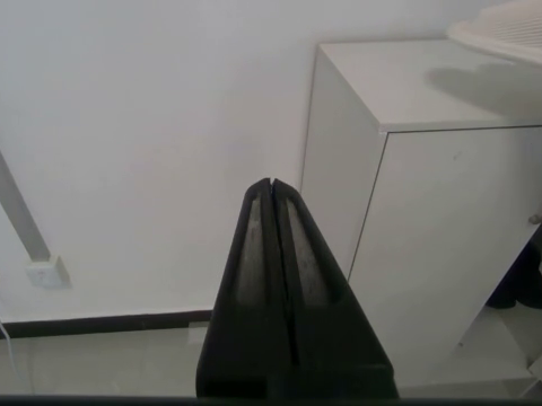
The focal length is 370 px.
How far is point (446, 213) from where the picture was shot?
16.67 inches

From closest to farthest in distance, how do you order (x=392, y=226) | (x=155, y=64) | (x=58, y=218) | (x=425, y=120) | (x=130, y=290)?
1. (x=425, y=120)
2. (x=392, y=226)
3. (x=155, y=64)
4. (x=58, y=218)
5. (x=130, y=290)

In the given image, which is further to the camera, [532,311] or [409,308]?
[532,311]

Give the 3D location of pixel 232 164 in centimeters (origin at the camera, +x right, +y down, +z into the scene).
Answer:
(-7.0, -6.9, 65.3)

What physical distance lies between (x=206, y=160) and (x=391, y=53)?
0.331 m

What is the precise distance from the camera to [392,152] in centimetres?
35.7

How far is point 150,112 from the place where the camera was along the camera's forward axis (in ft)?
1.870

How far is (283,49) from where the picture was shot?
54.3cm

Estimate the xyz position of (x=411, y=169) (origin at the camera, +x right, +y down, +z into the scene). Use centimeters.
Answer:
(13.7, -3.2, 37.2)

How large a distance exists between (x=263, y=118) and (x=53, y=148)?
0.351 m

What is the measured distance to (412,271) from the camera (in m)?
0.485

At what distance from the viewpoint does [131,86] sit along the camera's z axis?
53.9cm

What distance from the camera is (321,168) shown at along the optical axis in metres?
0.561

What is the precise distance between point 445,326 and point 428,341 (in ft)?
0.148

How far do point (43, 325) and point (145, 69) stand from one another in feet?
2.353

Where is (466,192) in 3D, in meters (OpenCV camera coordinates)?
(0.207, -0.011, 0.407)

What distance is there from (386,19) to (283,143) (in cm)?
23.7

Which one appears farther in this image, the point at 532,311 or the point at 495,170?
the point at 532,311

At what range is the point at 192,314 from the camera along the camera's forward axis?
2.992ft

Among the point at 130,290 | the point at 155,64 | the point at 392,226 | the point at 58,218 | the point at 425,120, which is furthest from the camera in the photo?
the point at 130,290

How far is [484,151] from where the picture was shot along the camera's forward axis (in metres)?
0.375

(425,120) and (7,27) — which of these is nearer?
(425,120)

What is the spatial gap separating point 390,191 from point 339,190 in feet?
0.340
